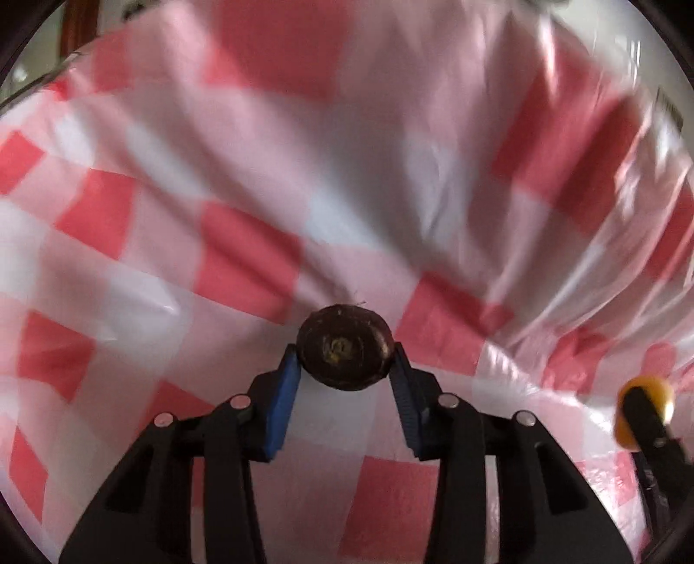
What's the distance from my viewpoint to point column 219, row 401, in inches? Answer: 4.5 inches
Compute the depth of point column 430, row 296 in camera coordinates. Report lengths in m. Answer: 0.125 metres
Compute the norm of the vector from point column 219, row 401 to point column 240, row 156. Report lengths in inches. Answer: 4.5 inches
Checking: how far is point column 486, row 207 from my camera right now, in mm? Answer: 82 millimetres
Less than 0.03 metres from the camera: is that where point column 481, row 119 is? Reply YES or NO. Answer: NO
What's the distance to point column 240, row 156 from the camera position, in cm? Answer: 9.0 centimetres
